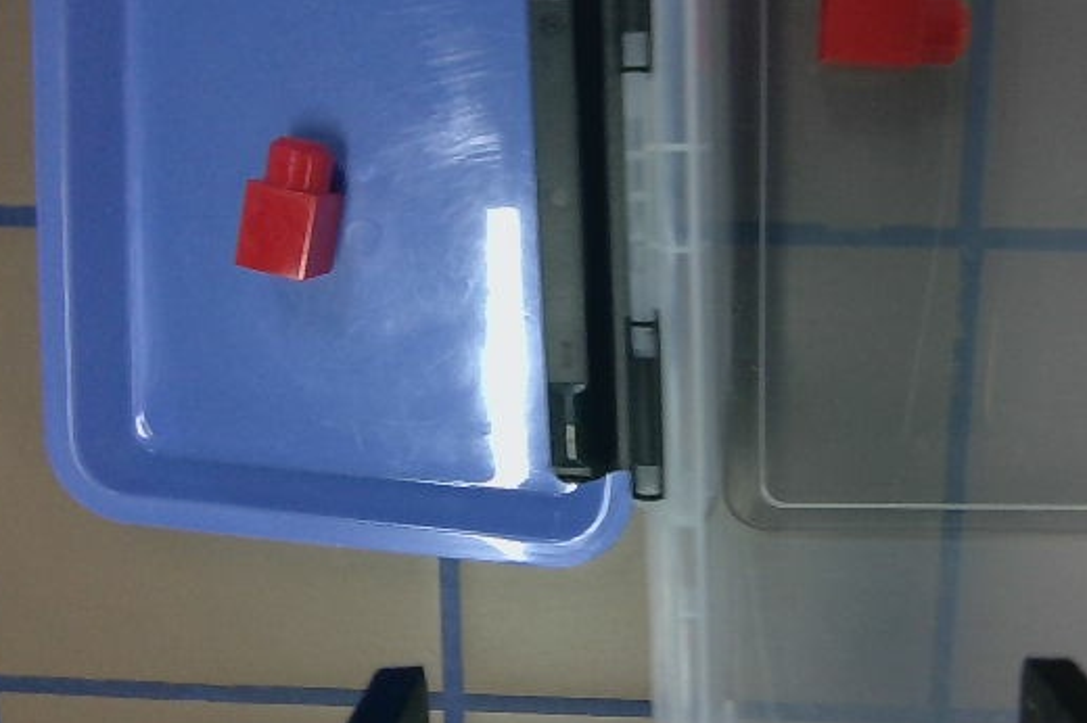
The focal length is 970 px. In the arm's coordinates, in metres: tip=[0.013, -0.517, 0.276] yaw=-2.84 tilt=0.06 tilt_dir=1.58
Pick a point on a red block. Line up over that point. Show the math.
Red block: pixel (291, 207)
Where the gripper would land: (696, 464)
Gap right in the image ~ -0.166 m
Gap up in the image ~ 0.073 m
Image right, in the arm's axes = (cos(yaw), sin(yaw)) = (cos(-2.84), sin(-2.84)) = (-0.955, -0.297)
Image up, in the arm's axes = (-sin(yaw), cos(yaw)) = (0.297, -0.955)
Move = gap right * image right + gap up * image up = -0.166 * (-0.955, -0.297) + 0.073 * (0.297, -0.955) = (0.180, -0.020) m
New position = tip + move = (0.013, -0.517) + (0.180, -0.020) = (0.193, -0.537) m
Distance to move = sqrt(0.180**2 + (-0.020)**2) = 0.181 m
Lined up before the move (within 0.02 m)? 0.181 >= 0.02, so no
